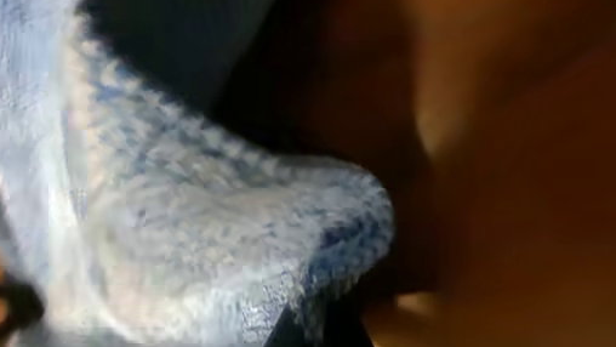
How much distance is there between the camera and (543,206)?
0.060 m

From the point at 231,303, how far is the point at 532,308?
0.252 feet

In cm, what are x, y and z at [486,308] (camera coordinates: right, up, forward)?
(3.3, -2.5, 7.2)

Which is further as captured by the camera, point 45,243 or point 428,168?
point 45,243

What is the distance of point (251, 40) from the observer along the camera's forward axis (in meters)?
0.092

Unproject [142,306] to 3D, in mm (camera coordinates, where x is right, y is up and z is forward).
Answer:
(-62, -50, 149)

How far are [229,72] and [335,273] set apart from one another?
0.183 feet

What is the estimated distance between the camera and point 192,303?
12.6cm

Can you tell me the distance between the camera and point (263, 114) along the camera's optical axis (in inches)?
3.90

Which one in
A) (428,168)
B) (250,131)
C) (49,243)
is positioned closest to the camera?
(428,168)

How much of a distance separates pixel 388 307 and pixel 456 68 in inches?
2.06

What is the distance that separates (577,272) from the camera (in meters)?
0.060

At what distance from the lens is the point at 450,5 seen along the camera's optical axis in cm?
6.1

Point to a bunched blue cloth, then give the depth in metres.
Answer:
[200,222], 0.114 metres

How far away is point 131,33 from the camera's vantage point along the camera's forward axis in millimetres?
112

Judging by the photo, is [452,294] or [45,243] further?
[45,243]

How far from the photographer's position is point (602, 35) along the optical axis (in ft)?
0.160

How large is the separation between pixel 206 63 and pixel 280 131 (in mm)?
27
